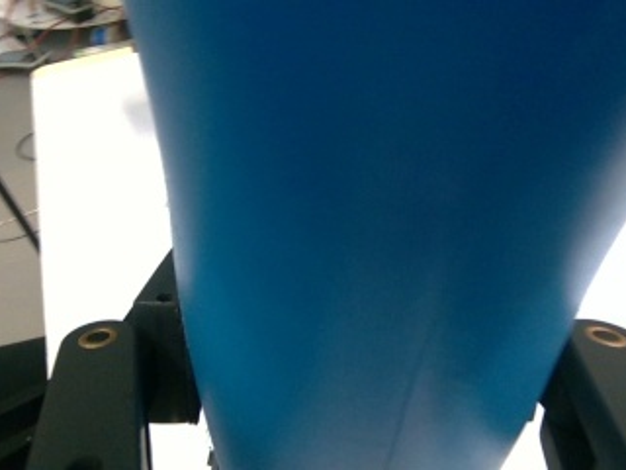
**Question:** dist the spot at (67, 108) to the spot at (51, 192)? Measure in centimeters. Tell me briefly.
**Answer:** Roughly 15.7 centimeters in a straight line.

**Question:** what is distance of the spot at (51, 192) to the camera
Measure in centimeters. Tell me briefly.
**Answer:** Depth: 35.3 centimeters.

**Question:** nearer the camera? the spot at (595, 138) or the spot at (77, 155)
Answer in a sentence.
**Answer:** The spot at (595, 138) is closer.

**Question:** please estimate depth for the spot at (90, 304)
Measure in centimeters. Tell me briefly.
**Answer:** Somewhere near 26.9 centimeters.

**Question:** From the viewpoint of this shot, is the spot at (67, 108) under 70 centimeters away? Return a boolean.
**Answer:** True

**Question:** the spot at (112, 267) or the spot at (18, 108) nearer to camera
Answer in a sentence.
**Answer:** The spot at (112, 267) sits closer.

